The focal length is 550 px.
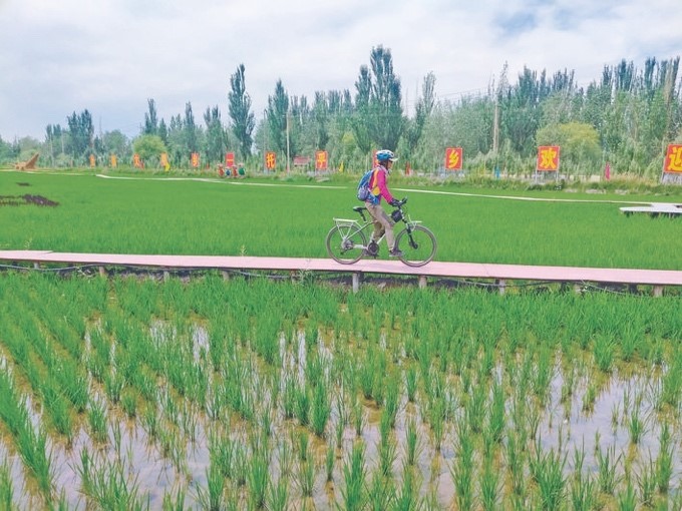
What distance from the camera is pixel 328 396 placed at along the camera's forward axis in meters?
4.10

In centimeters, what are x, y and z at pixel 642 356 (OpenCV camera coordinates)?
(273, 91, 496)

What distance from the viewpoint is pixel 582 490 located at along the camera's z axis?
107 inches

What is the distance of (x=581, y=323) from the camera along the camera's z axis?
218 inches

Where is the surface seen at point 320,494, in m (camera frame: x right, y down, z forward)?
(-0.11, 1.29, 2.96)

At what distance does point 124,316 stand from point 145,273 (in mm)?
2294

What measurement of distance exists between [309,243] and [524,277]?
4230mm

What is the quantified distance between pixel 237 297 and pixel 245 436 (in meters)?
3.22

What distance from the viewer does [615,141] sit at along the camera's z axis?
1865 inches

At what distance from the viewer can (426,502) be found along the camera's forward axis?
8.98 feet

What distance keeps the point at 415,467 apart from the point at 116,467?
1.69 metres

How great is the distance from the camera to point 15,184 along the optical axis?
3175 centimetres

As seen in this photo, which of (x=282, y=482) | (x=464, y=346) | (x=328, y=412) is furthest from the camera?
(x=464, y=346)

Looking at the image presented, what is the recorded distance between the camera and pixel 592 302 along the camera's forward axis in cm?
618

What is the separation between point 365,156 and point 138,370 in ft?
135

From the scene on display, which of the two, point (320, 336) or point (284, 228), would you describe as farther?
point (284, 228)

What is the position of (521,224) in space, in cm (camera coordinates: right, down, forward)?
(428, -73, 1300)

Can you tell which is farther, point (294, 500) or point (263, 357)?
point (263, 357)

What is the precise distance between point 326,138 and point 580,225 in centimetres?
4650

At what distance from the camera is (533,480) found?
3.04 metres

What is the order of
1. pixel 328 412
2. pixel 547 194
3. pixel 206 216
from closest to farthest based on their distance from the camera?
pixel 328 412 → pixel 206 216 → pixel 547 194

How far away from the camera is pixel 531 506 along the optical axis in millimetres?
2633
